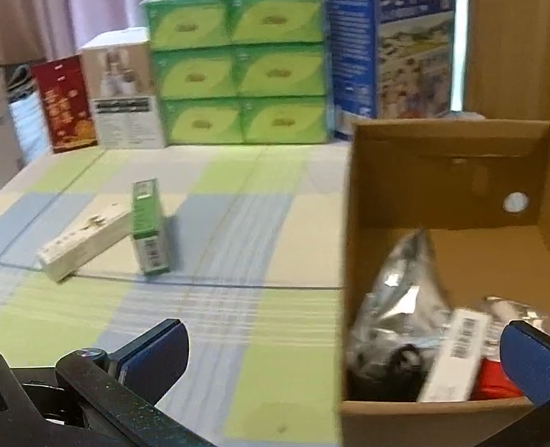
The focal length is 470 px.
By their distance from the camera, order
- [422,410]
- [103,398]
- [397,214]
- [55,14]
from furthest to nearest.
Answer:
[55,14] > [397,214] > [422,410] > [103,398]

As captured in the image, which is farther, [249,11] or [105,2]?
[105,2]

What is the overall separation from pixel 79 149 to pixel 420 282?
2.225 feet

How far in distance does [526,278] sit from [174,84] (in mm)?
564

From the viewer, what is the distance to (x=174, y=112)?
73.9cm

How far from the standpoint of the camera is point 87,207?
2.104 feet

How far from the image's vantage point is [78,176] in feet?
2.377

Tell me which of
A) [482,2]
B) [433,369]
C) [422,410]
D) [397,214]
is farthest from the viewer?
[482,2]

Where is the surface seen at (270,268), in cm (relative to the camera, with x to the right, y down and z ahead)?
(-0.5, 4.6, 49.1)

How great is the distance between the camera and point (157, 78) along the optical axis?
2.326 feet

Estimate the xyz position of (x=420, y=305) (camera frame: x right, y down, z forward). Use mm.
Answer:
(105, 60, 334)

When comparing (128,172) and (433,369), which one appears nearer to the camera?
(433,369)

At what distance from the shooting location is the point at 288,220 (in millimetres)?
562

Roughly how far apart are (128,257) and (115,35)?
417 millimetres

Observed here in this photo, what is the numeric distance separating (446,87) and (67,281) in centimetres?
65.8

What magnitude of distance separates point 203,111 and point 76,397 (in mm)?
686

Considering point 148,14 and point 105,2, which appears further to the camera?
point 105,2

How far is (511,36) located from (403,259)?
56.4cm

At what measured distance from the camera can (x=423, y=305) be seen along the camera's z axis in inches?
13.14

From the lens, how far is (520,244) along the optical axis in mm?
467

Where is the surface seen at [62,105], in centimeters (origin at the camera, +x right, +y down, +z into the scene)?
(-37.3, -19.9, 75.7)

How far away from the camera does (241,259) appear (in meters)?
0.511

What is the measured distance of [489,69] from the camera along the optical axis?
73.7 centimetres
